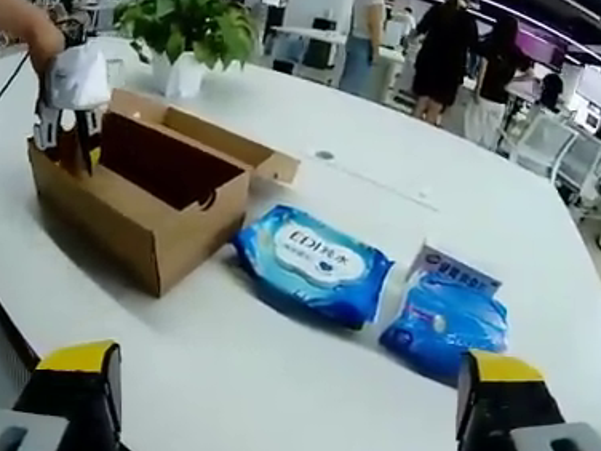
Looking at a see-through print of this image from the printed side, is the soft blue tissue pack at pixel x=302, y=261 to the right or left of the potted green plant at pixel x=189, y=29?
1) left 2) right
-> 2
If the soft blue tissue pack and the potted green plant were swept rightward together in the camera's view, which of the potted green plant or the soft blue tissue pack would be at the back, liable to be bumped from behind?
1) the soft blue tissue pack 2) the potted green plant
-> 2
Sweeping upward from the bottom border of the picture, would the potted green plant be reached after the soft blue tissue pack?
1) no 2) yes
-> 2
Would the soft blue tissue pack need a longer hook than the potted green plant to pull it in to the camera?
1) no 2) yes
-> 1
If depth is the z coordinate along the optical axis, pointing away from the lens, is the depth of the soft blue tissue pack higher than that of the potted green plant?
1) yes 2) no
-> 2
